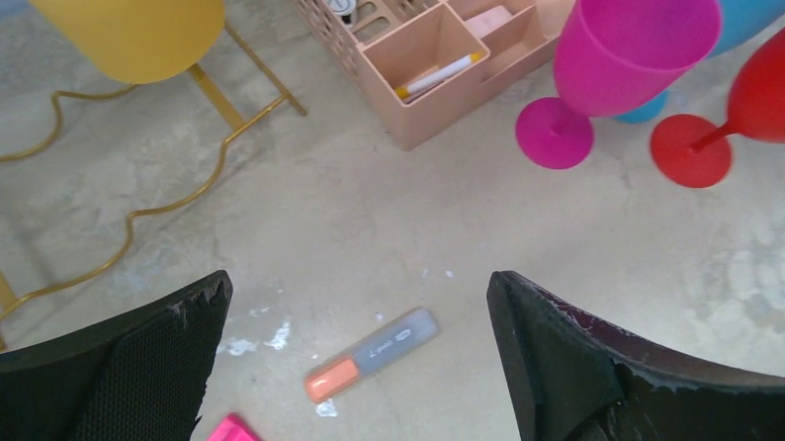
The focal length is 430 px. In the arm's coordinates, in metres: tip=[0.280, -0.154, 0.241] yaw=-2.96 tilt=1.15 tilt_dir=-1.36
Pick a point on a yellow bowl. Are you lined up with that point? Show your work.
Yellow bowl: pixel (123, 16)
Where the gripper would land, going straight down: (397, 319)
Offset right in the image ≈ -0.117 m
Offset up in the image ≈ 0.124 m
Image right, in the arm's axes = (cos(yaw), sin(yaw)) = (cos(-2.96), sin(-2.96)) = (-0.984, -0.181)
Image up, in the arm's axes = (-sin(yaw), cos(yaw)) = (0.181, -0.984)
Move = offset right · image right + offset up · image up = -0.117 · (-0.984, -0.181) + 0.124 · (0.181, -0.984) = (0.138, -0.101) m
Target = tip + move = (0.280, -0.154) + (0.138, -0.101) = (0.418, -0.255) m
Length of the move = √(0.138² + (-0.101)²) = 0.171 m
Lined up (within 0.02 m)? 0.171 ≥ 0.02, so no
